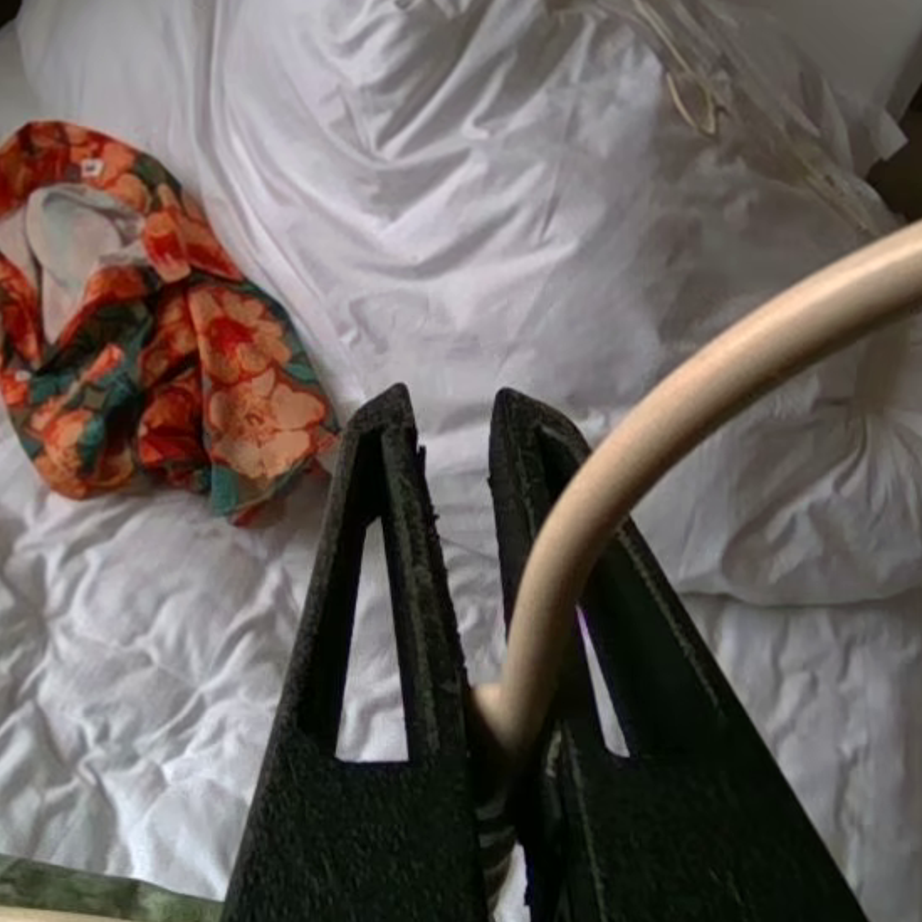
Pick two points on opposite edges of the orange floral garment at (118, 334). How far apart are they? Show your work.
True span ≈ 22.3 cm
Edge pixels: (10, 414), (227, 255)
Span in pixels = √((227 − 10)² + (414 − 255)²) = 269 px
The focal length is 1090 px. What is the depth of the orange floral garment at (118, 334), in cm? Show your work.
Distance from the camera = focal length × true span / span in pixels = 1090 × 22.3 / 269 = 90.4 cm
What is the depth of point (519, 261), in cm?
83.3
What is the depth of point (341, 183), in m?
0.87
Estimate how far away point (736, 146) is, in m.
0.90
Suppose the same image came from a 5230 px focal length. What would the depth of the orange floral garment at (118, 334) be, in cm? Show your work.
Distance from the camera = focal length × true span / span in pixels = 5230 × 22.3 / 269 = 433.6 cm
